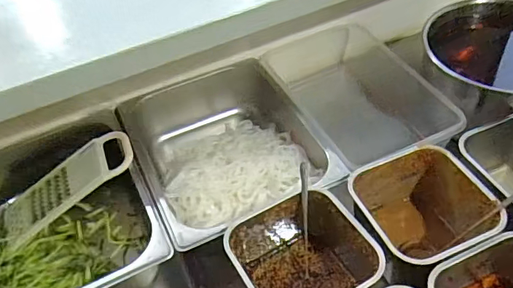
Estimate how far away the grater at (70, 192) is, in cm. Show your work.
Edge pixels: (0, 239), (131, 145)
True size ≈ 24.9 cm
Size in pixels = sqrt((131 - 0)^2 + (239 - 145)^2) = 161 px
Focal length ≈ 460 px
Depth = focal length * true size / size in pixels = 460 * 24.9 / 161 = 71.1 cm
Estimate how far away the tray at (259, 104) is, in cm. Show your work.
Edge pixels: (172, 242), (344, 165)
True size ≈ 30.7 cm
Size in pixels = sqrt((344 - 172)^2 + (242 - 165)^2) = 188 px
Depth = focal length * true size / size in pixels = 460 * 30.7 / 188 = 75.1 cm
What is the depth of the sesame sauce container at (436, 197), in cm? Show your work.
Edge pixels: (372, 226), (476, 177)
True size ≈ 15.9 cm
Size in pixels = sqrt((476 - 372)^2 + (226 - 177)^2) = 115 px
Depth = focal length * true size / size in pixels = 460 * 15.9 / 115 = 63.6 cm
